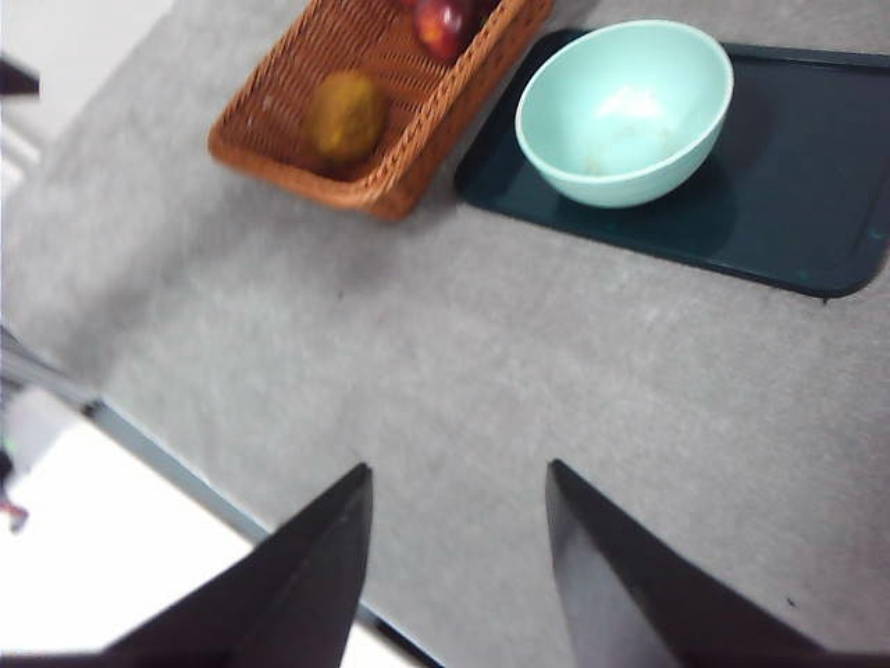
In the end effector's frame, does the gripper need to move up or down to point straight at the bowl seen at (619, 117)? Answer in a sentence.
Move the gripper up.
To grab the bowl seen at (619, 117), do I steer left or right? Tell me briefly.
Right for the bowl seen at (619, 117).
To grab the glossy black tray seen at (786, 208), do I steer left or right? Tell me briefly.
Right for the glossy black tray.
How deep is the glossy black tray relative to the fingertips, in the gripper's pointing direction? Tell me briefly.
0.249 meters more.
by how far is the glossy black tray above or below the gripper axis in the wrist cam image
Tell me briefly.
0.009 meters up.
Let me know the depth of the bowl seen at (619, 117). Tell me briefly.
Roughly 0.416 meters.
